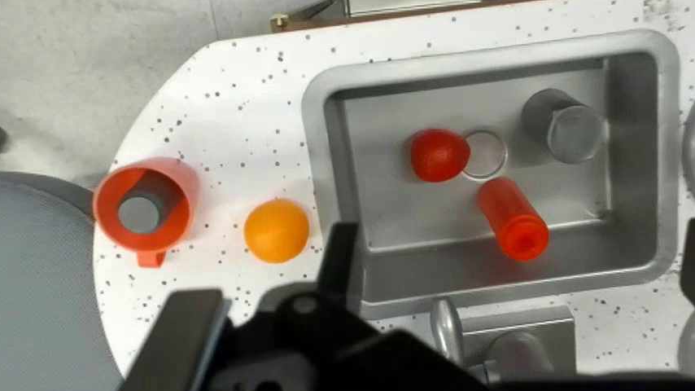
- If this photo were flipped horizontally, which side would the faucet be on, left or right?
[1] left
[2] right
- [1] left
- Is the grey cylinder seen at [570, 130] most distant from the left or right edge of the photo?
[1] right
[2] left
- [2] left
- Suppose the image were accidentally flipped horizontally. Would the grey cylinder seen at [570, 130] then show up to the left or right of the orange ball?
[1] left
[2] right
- [1] left
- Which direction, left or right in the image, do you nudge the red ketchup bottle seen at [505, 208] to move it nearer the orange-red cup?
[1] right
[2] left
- [2] left
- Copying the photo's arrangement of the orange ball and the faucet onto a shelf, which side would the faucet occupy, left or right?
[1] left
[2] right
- [2] right
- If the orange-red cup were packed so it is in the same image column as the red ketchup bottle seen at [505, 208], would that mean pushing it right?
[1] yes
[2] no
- [1] yes
